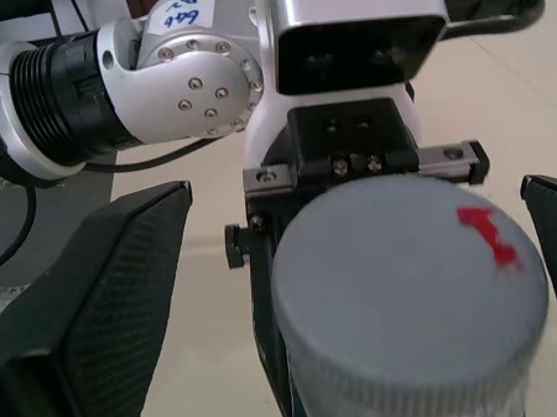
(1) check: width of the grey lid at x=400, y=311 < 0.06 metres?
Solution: yes
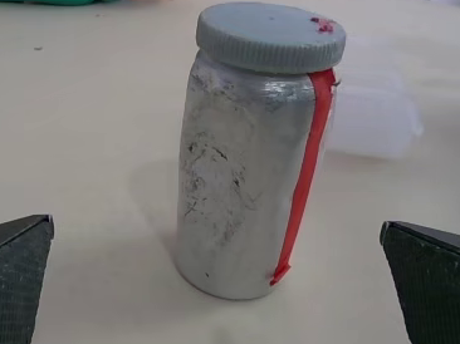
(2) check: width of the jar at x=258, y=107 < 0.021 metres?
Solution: no
